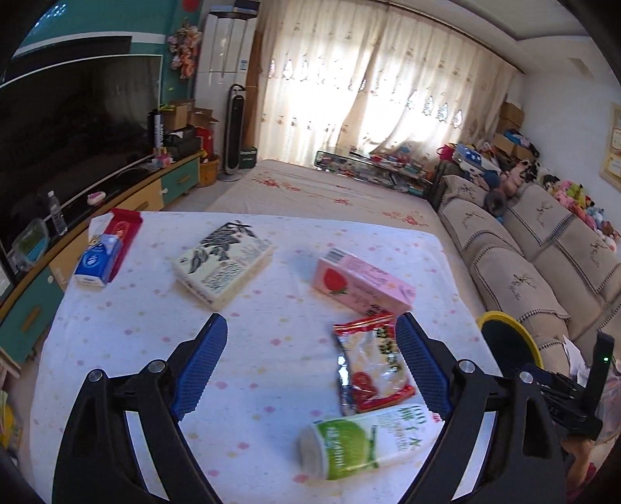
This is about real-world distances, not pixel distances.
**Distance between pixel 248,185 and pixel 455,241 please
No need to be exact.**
1.7 m

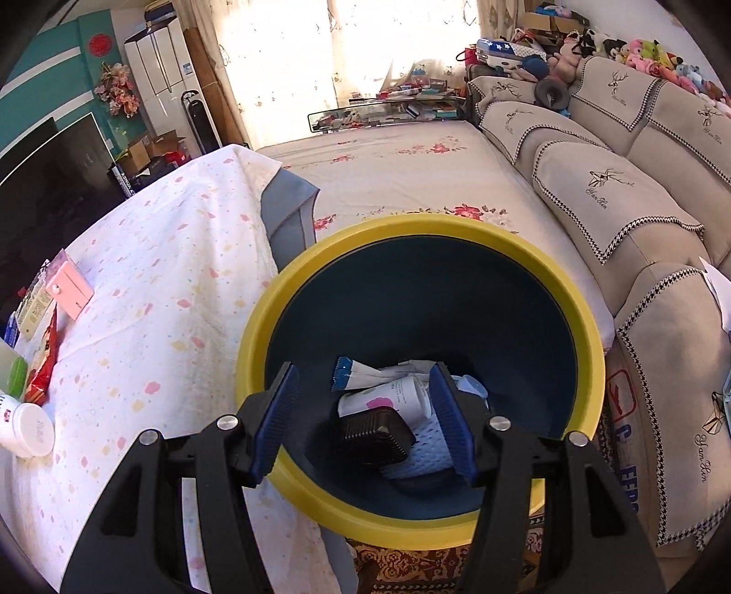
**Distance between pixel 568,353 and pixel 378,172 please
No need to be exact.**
1.4 m

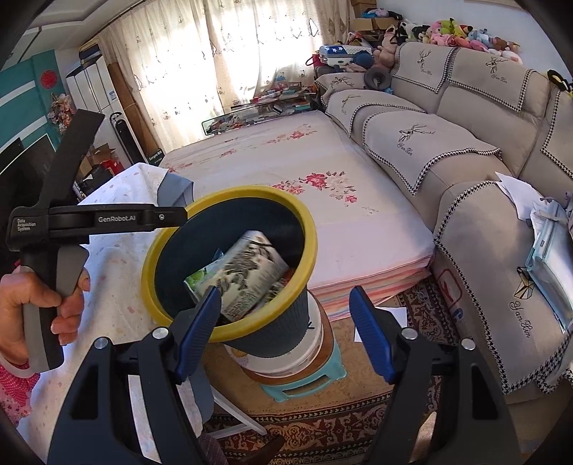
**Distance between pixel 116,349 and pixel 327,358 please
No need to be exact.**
0.5 m

